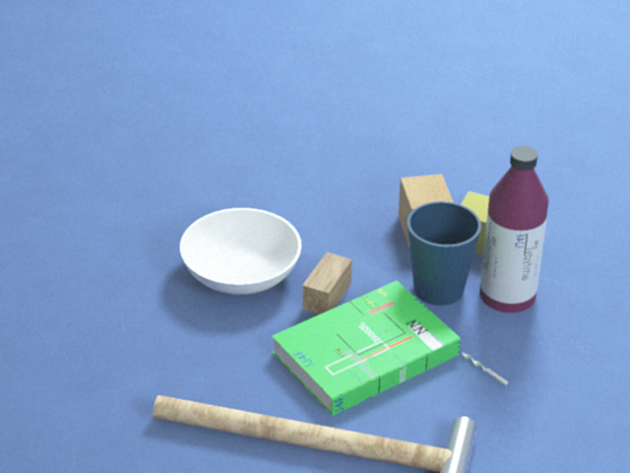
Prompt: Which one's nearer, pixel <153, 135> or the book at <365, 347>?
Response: book at <365, 347>

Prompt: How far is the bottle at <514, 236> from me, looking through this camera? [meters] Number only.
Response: 1.73

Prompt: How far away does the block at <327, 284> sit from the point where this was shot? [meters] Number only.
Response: 1.78

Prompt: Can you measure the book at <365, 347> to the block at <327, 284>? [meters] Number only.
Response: 0.10

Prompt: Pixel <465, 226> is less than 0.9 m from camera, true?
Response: No.

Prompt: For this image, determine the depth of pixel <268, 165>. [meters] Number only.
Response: 2.02

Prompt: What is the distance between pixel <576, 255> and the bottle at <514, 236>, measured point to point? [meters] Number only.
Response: 0.18

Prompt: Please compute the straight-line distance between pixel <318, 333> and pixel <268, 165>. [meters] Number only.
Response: 0.36

